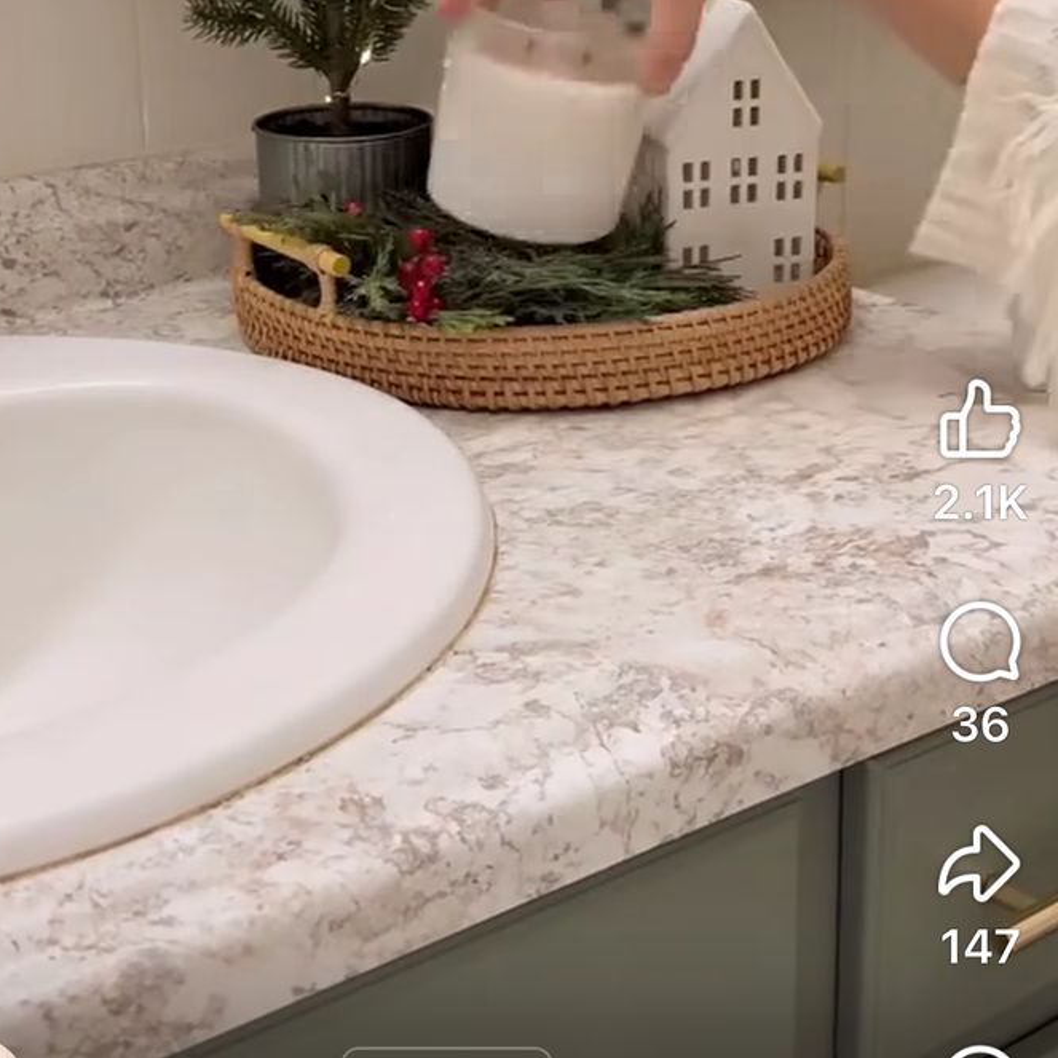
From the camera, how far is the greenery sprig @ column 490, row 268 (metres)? 1.24 metres.
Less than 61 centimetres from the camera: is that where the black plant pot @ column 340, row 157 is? No.
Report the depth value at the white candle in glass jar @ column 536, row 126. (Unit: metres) 1.21 metres.
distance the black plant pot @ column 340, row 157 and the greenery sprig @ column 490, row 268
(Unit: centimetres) 13 centimetres.
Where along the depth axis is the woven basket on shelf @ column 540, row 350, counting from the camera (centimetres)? 120 centimetres.
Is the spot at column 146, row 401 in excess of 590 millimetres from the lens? Yes.
